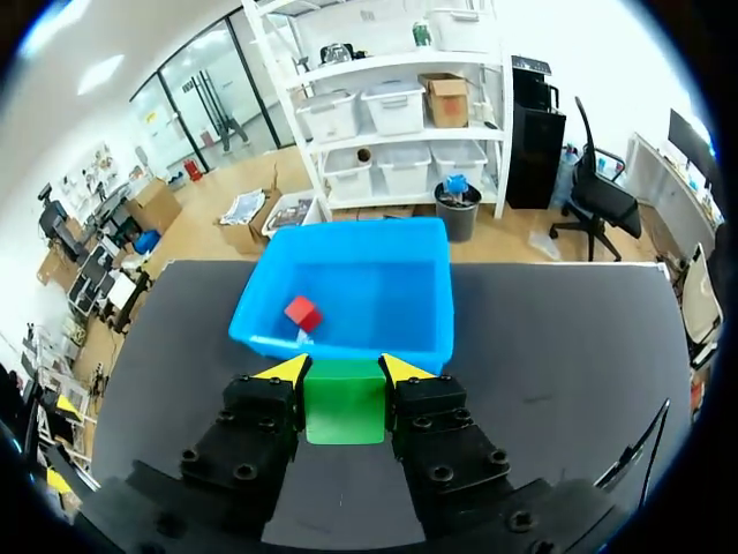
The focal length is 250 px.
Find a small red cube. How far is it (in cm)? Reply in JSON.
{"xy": [301, 311], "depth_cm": 27.9}
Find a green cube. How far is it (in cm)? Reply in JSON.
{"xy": [344, 389], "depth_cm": 8.5}
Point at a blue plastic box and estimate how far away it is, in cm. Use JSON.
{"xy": [375, 277], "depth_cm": 32.0}
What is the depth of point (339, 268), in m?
0.345
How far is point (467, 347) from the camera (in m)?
0.233
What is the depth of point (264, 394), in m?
0.071
